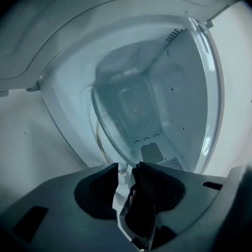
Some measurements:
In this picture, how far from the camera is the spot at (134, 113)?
331 millimeters.
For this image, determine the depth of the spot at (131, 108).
324 millimeters.
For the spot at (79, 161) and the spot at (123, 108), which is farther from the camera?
The spot at (123, 108).
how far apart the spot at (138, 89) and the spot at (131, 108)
89 millimeters.
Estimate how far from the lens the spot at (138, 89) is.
288 millimeters.
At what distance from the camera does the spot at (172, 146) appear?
251 millimeters.
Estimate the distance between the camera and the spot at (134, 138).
374 millimeters.
